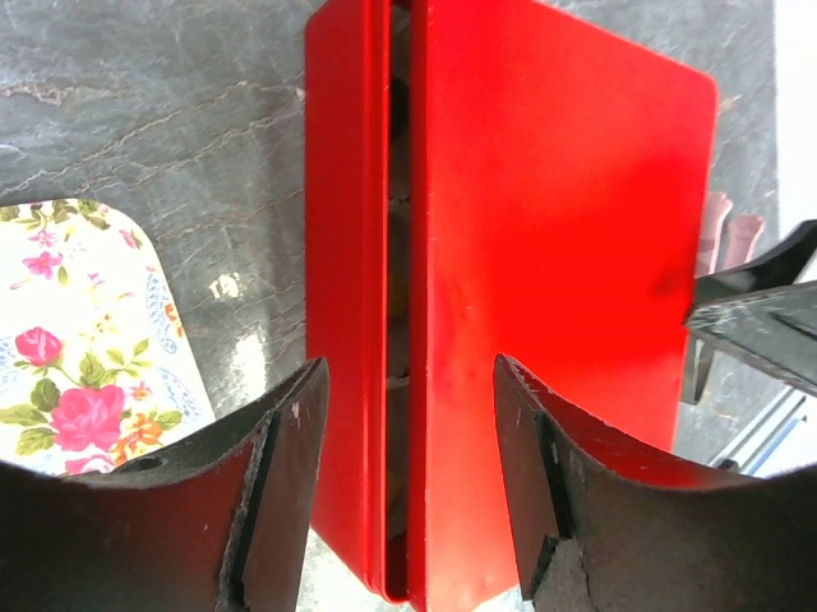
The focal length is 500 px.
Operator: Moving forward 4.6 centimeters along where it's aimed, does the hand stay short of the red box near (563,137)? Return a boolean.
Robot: true
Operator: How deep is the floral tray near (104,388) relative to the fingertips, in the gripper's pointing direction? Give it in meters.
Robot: about 0.013 meters
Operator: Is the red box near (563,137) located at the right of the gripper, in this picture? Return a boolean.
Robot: true
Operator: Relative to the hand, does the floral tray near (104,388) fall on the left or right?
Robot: left
